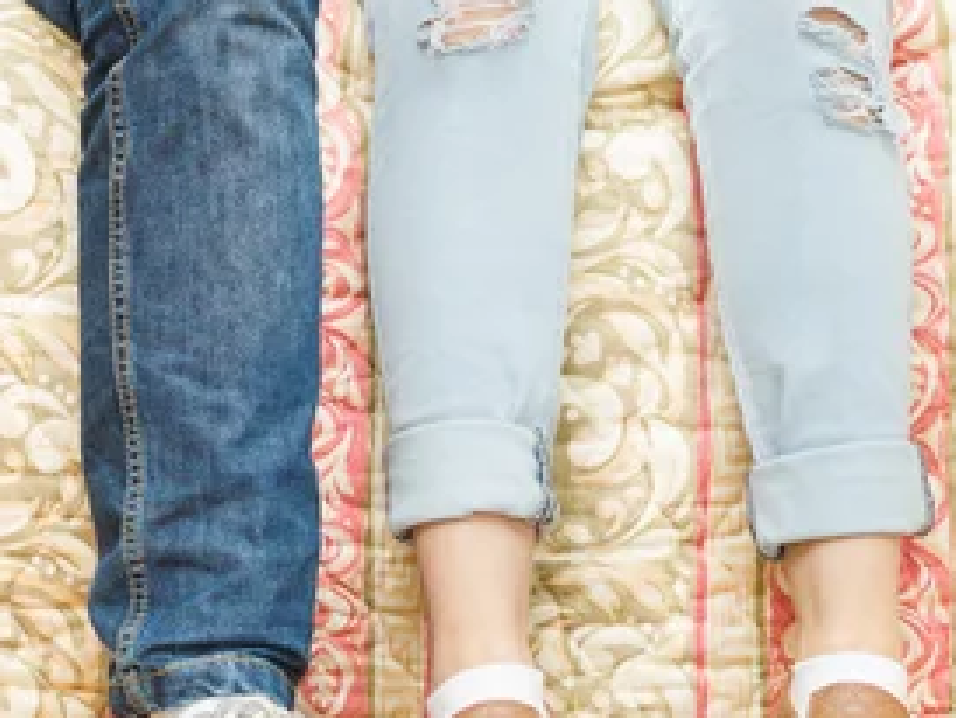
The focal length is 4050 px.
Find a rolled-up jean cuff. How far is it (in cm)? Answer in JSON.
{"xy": [838, 495], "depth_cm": 230.3}
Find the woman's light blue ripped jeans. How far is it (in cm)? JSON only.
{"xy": [509, 57], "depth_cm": 233.8}
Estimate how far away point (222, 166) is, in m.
2.313
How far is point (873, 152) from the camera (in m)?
2.327
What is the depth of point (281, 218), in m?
2.322
